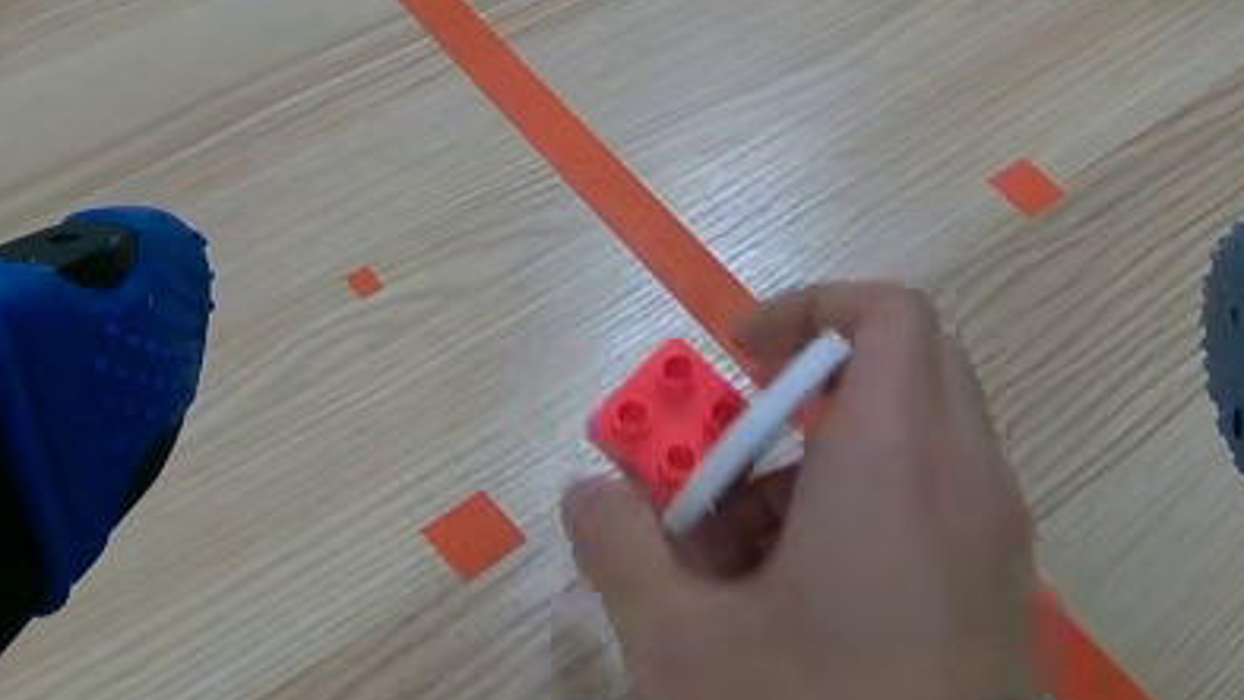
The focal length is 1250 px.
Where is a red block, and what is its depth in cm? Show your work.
Location: (659, 422)
Edge pixels: (621, 467), (713, 371)
Size in pixels = √((713 − 621)² + (467 − 371)²) = 133 px
Real size ≈ 3.2 cm
Depth = focal length × real size / size in pixels = 1250 × 3.2 / 133 = 30.1 cm
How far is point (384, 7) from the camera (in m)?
0.46
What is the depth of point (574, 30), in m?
0.45
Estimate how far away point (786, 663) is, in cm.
21.9
